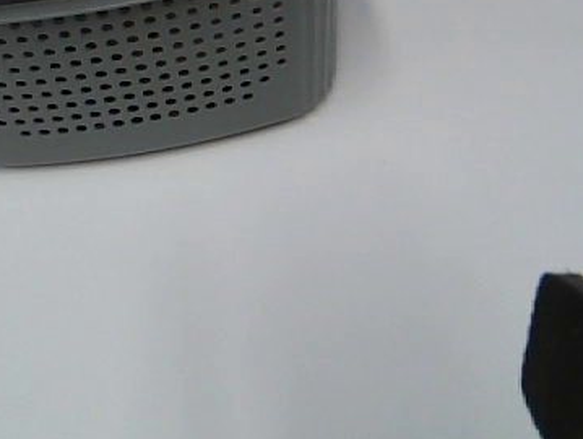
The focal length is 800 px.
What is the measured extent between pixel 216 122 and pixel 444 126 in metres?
0.127

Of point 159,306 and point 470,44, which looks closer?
point 159,306

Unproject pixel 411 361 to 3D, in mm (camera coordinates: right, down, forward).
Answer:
(54, 63, 383)

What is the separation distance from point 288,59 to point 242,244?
0.100 m

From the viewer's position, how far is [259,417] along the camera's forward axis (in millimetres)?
372

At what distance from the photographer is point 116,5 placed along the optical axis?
1.141ft

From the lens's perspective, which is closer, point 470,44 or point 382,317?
point 382,317

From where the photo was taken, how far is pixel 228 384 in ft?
1.249

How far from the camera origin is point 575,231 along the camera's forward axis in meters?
0.415

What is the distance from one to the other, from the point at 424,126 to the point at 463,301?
10.7 centimetres

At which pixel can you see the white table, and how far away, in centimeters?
(458, 13), 50.1 centimeters

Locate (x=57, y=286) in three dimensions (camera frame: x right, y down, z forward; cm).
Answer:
(-12.1, 3.5, 41.2)

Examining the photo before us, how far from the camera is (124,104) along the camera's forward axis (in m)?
0.410

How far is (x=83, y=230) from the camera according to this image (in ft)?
1.409

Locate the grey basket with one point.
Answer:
(135,80)

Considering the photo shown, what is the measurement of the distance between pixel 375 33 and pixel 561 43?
4.19 inches

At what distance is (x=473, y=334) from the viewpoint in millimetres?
389

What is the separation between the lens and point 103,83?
396 mm
